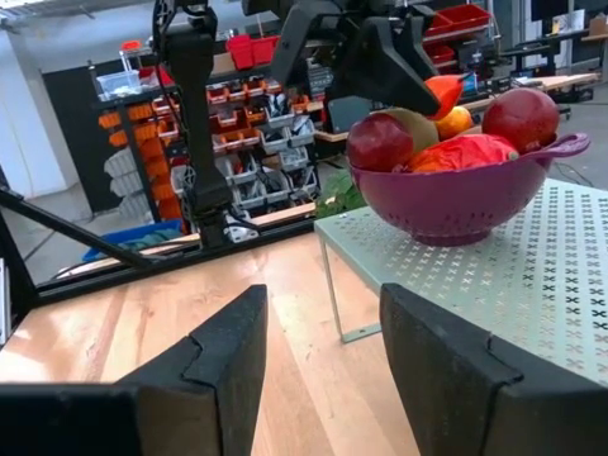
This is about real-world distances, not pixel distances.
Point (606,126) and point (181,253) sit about 490.6 cm from each other.
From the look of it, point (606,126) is 427.2 cm from the camera.
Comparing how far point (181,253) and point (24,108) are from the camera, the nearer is point (181,253).
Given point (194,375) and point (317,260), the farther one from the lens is point (317,260).
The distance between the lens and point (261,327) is 9.1 cm.
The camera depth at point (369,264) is 31.7 cm.
